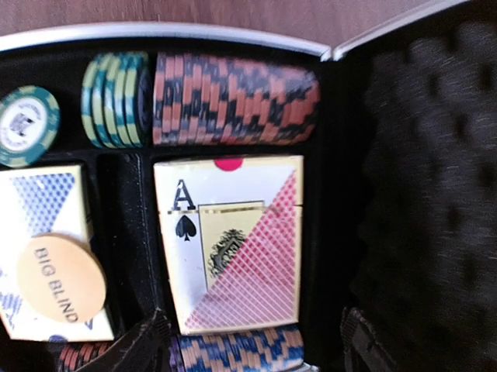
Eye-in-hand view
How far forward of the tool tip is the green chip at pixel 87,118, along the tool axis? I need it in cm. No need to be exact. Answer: Approx. 2 cm.
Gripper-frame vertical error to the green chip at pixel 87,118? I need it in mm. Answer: 77 mm up.
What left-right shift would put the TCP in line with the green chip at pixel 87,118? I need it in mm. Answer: 60 mm left.
